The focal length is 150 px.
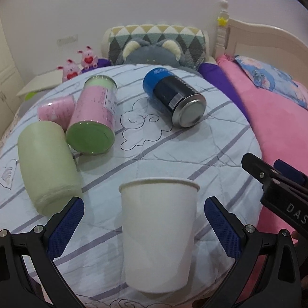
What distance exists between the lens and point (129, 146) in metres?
0.21

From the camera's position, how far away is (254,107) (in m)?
0.53

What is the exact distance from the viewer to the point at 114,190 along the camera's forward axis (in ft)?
0.55

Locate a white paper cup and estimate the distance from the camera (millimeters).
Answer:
[158, 234], 88 millimeters

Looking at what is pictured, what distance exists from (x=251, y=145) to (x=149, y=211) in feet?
0.69

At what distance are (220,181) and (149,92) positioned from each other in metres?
0.18

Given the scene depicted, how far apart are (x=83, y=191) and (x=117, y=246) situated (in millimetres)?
82

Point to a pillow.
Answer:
[156,45]

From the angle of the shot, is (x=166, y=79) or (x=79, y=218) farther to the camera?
(x=166, y=79)

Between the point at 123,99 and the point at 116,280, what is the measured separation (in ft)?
0.97

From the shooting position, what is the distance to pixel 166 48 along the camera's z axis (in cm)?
70.6

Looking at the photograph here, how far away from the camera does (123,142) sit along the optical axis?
21.2 cm

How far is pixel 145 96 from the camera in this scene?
0.913 ft

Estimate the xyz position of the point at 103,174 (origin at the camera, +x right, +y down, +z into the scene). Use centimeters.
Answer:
(-6.6, 2.7, 18.1)

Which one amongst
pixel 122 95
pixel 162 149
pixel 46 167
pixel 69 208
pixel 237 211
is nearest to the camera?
pixel 69 208

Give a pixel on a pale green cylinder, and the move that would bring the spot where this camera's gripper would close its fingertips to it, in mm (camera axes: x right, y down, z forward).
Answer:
(48, 166), offset (-96, -24, -11)

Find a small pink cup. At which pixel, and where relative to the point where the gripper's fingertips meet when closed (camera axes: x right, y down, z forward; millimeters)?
(56, 112), offset (-144, -104, 60)

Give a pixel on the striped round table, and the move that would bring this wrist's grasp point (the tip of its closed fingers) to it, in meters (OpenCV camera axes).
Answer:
[217,151], offset (0.104, -0.039, 0.071)

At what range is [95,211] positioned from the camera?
0.501 feet

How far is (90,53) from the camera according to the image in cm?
67.8

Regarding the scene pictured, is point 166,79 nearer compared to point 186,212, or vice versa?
point 186,212

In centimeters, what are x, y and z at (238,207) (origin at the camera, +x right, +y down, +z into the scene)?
(10.6, 6.5, 15.1)
